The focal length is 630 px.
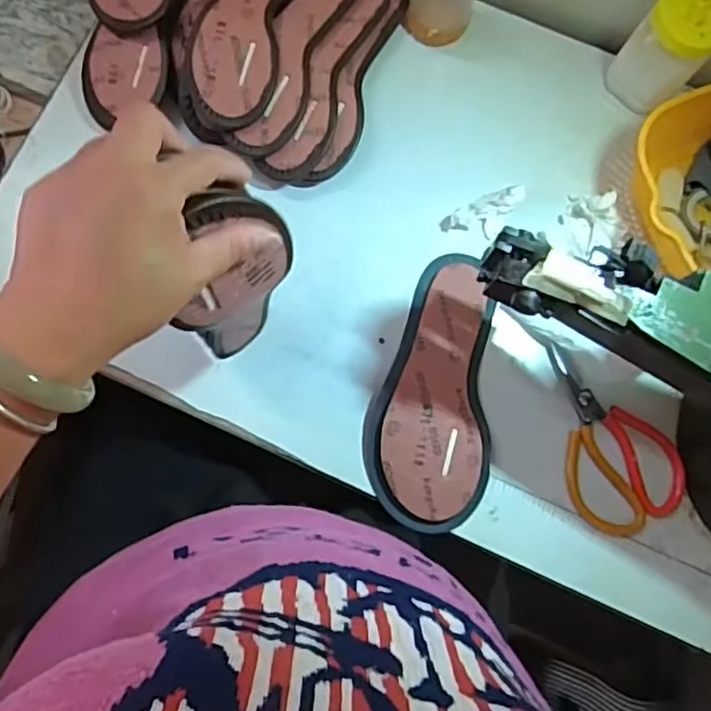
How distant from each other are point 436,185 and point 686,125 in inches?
9.60

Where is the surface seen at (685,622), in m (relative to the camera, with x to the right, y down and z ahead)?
(0.294, 0.239, 0.577)

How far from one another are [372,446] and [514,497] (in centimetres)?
13.9

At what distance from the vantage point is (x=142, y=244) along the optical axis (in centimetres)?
28.2

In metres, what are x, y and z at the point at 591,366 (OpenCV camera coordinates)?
(0.221, 0.010, 0.598)

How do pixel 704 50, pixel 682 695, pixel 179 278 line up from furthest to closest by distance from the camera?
1. pixel 682 695
2. pixel 704 50
3. pixel 179 278

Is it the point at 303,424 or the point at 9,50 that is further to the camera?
the point at 9,50

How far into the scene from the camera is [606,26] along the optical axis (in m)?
0.674

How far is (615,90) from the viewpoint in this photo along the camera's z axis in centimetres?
66.6

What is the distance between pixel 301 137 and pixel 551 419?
14.27 inches

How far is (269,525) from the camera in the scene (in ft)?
1.279

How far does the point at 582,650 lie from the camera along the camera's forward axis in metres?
1.371

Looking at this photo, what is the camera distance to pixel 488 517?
1.926 ft

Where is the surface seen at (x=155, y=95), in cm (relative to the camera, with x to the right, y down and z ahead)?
(-19.7, -25.7, 60.6)

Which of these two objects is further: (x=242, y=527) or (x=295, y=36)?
(x=295, y=36)

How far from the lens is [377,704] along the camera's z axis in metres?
0.233

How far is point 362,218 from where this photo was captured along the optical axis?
0.631 meters

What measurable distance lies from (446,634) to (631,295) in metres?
0.257

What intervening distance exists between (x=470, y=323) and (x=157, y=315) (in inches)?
14.43

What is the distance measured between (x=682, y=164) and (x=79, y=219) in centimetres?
60.3

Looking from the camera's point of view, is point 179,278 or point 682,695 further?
point 682,695

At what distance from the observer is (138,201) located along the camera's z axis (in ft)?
0.918

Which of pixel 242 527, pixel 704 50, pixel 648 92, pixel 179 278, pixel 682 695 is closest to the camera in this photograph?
pixel 179 278
